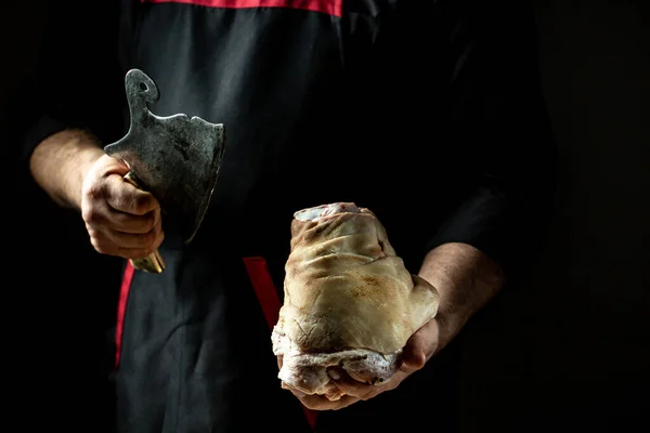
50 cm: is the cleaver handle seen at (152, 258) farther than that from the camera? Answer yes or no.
Yes.
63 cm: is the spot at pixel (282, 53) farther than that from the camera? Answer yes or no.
Yes.
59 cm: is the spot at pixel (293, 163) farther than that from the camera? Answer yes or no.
Yes.
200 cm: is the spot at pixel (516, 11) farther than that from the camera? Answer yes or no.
No.
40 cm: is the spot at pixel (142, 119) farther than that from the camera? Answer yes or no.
Yes.
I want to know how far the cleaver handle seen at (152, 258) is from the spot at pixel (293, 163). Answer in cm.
About 17.6 cm, straight-line.
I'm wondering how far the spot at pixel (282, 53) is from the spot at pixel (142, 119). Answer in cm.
roughly 18.8 cm
